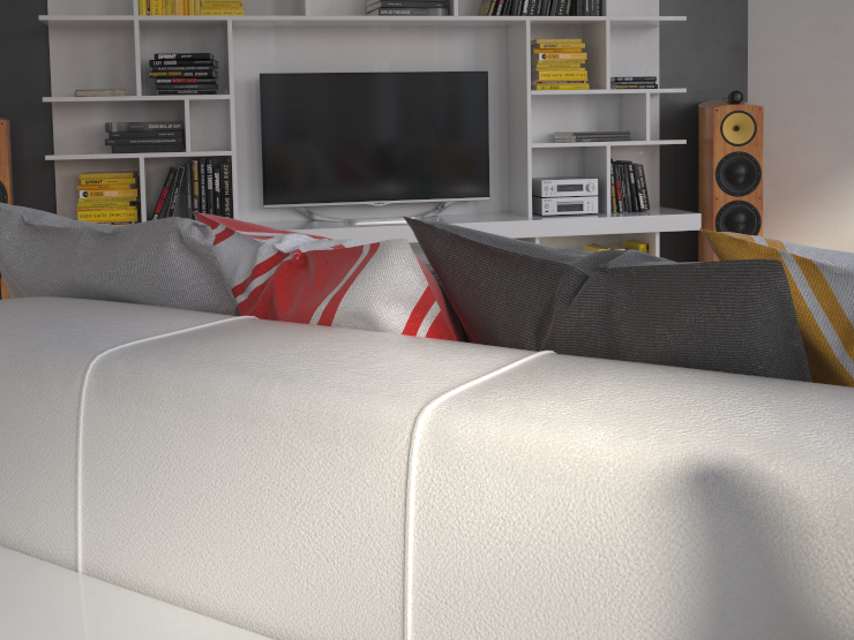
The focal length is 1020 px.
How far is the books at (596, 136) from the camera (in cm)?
508.5
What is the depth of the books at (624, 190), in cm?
509.7
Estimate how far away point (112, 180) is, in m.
4.641
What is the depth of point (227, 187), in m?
4.715
